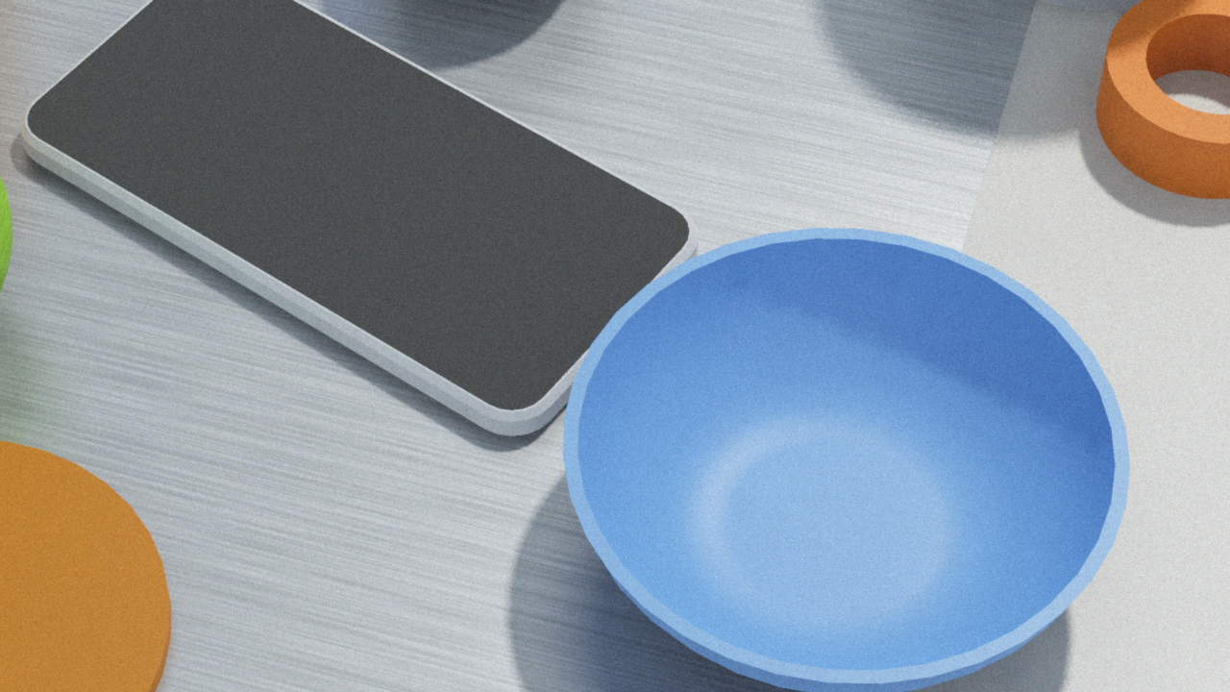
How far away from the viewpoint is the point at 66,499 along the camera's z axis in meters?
0.640

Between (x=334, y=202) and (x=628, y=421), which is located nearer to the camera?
(x=628, y=421)

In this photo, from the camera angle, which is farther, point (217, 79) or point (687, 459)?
point (217, 79)

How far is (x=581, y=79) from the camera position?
72.1 cm

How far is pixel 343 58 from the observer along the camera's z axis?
0.714 meters

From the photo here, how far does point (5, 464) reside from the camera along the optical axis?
2.116ft

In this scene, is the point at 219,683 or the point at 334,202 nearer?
the point at 219,683

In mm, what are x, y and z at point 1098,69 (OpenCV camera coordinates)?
(115, -66, 725)

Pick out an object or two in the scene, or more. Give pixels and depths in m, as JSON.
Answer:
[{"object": "bowl", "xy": [846, 459], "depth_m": 0.647}]

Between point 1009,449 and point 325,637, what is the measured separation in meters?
0.149

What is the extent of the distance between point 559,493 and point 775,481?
0.151 feet

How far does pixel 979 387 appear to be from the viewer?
0.647m

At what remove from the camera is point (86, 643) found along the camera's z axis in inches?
24.30

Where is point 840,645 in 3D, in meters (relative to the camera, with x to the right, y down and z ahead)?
(0.046, 0.061, 0.618)

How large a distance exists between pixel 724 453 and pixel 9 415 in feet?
0.509

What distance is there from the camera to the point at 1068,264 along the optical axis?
2.255ft

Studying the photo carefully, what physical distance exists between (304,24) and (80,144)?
62 mm

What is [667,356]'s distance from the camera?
644mm
